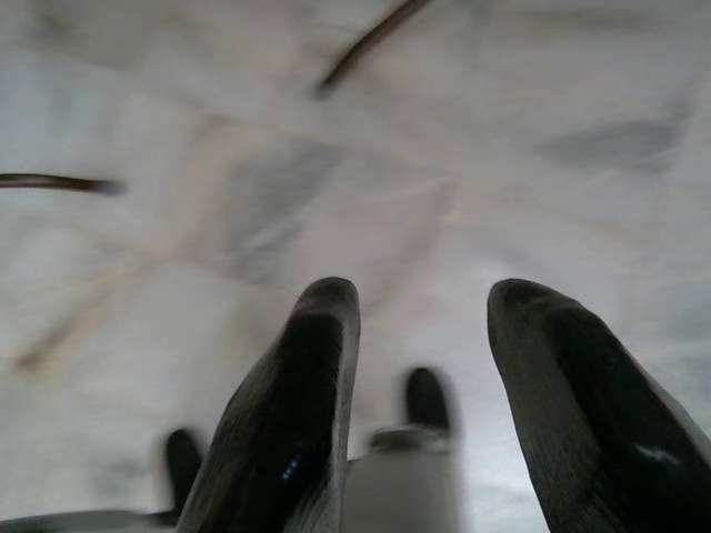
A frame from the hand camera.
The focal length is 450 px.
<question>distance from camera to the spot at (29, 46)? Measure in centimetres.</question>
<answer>about 85.1 centimetres</answer>
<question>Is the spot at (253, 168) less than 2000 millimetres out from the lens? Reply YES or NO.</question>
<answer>YES</answer>
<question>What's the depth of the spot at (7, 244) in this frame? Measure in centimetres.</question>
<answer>about 78.3 centimetres</answer>
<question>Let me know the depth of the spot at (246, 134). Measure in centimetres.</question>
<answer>about 77.1 centimetres</answer>
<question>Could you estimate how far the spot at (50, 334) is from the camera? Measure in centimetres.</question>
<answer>about 74.4 centimetres</answer>
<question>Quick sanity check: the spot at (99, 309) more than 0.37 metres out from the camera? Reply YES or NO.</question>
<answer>YES</answer>
